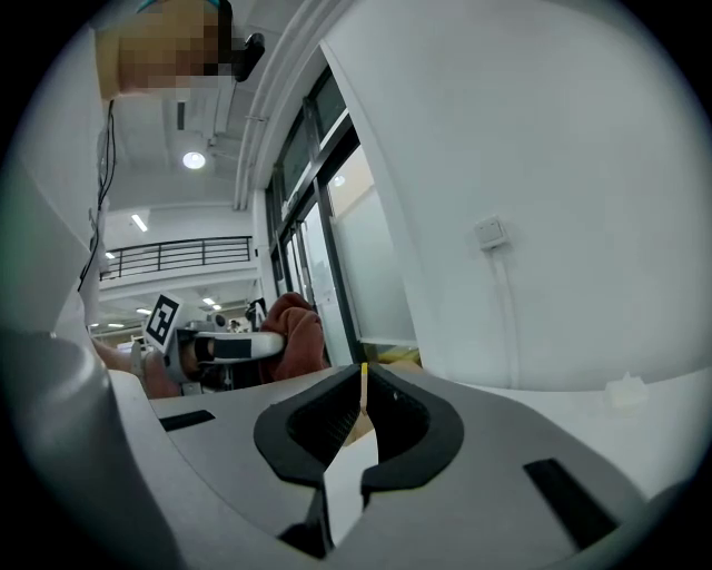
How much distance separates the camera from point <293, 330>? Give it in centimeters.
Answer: ~18 centimeters.
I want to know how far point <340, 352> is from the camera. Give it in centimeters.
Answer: ~169 centimeters.
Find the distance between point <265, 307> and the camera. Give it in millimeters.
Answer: ~3232 millimeters.
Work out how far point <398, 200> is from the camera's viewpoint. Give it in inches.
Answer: ~27 inches.
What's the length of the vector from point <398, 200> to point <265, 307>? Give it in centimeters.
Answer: ~348 centimeters.
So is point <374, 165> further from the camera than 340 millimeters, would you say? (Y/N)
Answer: Y.
